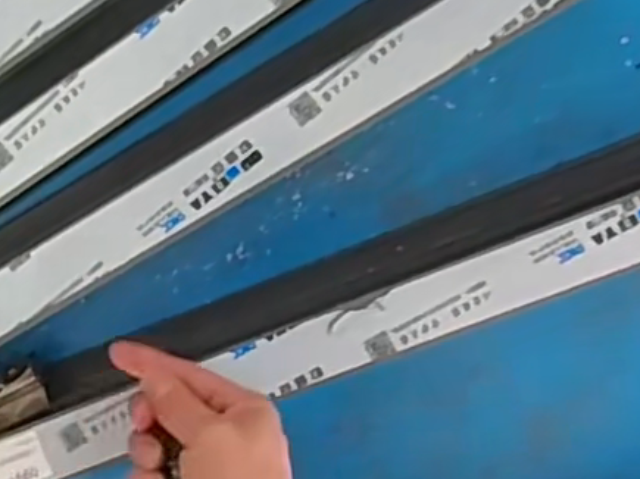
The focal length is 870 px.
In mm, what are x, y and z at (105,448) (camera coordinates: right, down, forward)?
(-131, 128, 519)

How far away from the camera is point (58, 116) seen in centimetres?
50.3

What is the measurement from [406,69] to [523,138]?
10.4 centimetres

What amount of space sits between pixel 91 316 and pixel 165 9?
0.201 meters

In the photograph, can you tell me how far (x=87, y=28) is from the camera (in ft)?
1.647

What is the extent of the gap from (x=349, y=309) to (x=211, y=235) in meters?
0.104

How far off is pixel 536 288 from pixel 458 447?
12.2 cm

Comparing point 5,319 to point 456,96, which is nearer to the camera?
point 5,319

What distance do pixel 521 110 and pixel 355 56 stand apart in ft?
0.396

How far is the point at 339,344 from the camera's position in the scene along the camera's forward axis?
20.76 inches

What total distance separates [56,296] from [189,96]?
5.82 inches

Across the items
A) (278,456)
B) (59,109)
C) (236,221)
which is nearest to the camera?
(278,456)

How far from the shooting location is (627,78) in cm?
57.6

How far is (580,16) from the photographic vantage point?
1.860 feet

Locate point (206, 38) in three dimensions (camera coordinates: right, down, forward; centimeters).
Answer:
(-6.7, -11.7, 50.5)

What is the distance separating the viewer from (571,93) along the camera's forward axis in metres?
0.574

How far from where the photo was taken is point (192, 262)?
22.28 inches

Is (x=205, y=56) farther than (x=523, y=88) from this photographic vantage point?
No

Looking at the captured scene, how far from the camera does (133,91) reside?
506mm

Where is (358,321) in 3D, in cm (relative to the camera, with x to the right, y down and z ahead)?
(2.0, 4.8, 52.6)

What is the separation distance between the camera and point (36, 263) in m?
0.508

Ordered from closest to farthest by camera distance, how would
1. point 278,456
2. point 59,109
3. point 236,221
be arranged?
point 278,456, point 59,109, point 236,221
